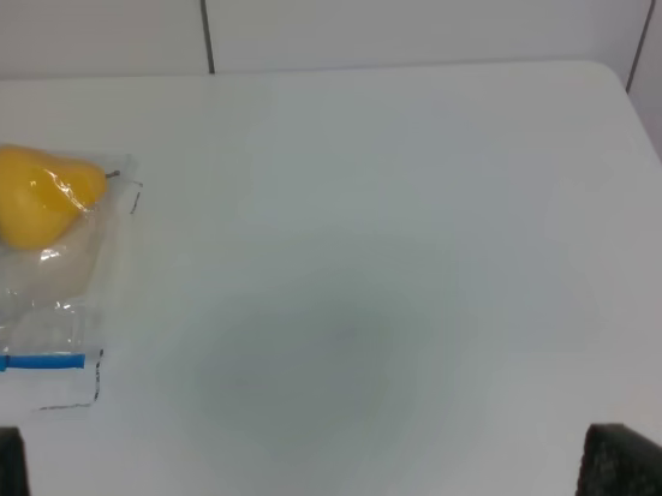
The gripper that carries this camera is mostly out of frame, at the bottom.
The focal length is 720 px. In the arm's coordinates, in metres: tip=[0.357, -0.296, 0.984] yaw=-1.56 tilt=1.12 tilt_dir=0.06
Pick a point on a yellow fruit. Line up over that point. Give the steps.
Yellow fruit: pixel (33, 192)
Where the gripper would land: below the picture
Gap right in the picture ≈ -0.188 m
Gap up in the picture ≈ 0.324 m
Picture right, in the arm's axes = (cos(yaw), sin(yaw)) = (cos(-1.56), sin(-1.56)) = (0.011, -1.000)
Picture up, in the arm's axes = (-sin(yaw), cos(yaw)) = (1.000, 0.011)
Move = gap right × picture right + gap up × picture up = -0.188 × (0.011, -1.000) + 0.324 × (1.000, 0.011) = (0.322, 0.192) m
New position = tip + move = (0.357, -0.296) + (0.322, 0.192) = (0.679, -0.104) m
Length of the move = √(0.322² + 0.192²) = 0.375 m
Lined up before moving (within 0.02 m)? 0.375 ≥ 0.02, so no
